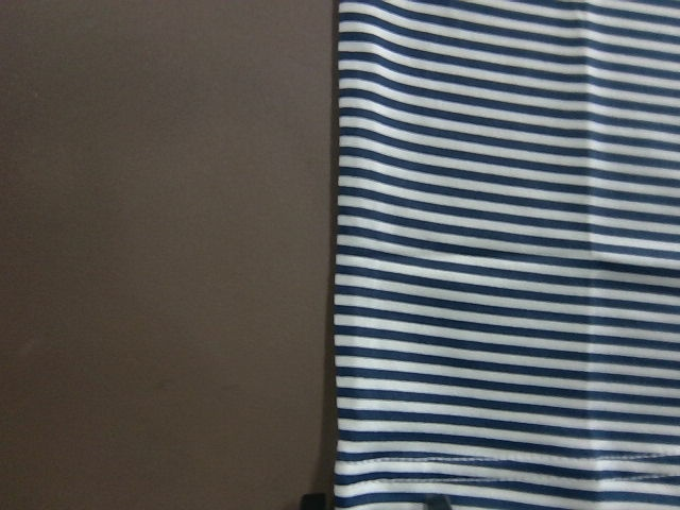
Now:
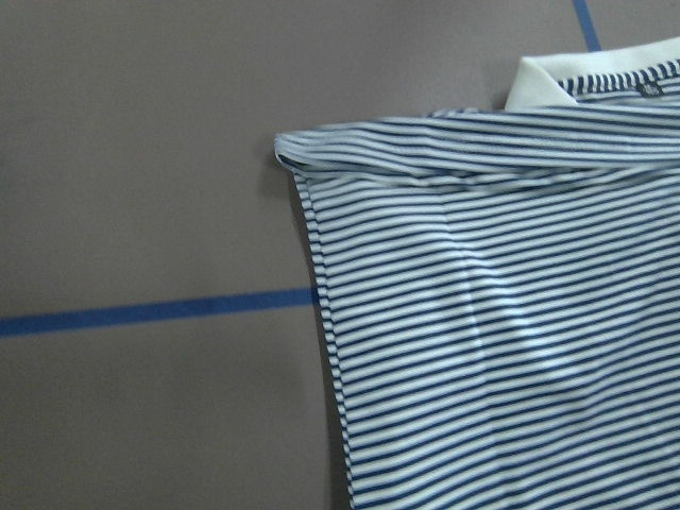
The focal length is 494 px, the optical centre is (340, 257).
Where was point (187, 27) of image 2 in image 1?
out of view
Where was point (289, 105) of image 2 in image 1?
out of view
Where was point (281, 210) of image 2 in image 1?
out of view
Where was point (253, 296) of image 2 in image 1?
out of view
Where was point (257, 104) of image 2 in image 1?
out of view
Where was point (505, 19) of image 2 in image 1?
out of view
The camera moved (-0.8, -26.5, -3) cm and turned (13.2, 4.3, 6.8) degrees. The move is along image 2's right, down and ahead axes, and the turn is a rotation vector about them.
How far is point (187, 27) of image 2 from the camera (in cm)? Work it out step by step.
Same point in image 1: out of view, so can't triangulate
Depth ~ 30.2 cm
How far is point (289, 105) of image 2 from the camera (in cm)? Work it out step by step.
Same point in image 1: out of view, so can't triangulate
Depth ~ 29.5 cm
